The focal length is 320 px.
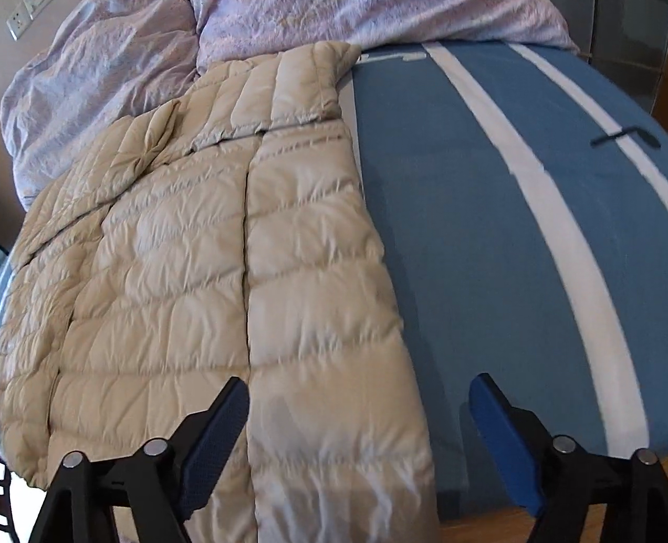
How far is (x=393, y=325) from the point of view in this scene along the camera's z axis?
129 mm

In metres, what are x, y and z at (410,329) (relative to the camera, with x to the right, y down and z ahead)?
(0.037, 0.028, 0.151)

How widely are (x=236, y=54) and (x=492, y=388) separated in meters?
0.528

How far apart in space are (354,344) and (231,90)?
0.334 m

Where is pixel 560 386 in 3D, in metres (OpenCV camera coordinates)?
(0.101, 0.051, 0.113)

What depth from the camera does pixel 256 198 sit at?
0.618ft

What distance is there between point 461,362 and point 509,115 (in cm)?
22.4

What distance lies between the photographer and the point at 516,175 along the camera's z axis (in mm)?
188

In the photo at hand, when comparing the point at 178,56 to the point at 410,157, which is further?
the point at 178,56

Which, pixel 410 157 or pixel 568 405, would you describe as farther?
pixel 410 157

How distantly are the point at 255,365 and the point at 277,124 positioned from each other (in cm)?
19.3

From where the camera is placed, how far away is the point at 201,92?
14.41 inches

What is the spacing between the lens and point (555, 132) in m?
0.208

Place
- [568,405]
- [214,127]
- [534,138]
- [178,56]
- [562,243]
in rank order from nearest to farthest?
[568,405] → [562,243] → [534,138] → [214,127] → [178,56]

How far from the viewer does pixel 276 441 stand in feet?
0.368

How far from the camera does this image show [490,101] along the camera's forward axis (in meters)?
0.250

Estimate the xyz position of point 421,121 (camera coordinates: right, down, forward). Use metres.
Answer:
(0.071, -0.128, 0.247)

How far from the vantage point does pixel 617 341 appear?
0.113 meters

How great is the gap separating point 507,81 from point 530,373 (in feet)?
1.009

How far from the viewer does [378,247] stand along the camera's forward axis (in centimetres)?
15.7

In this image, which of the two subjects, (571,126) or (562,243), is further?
(571,126)

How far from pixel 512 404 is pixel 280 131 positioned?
0.236 metres

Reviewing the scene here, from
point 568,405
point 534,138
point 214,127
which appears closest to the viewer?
point 568,405
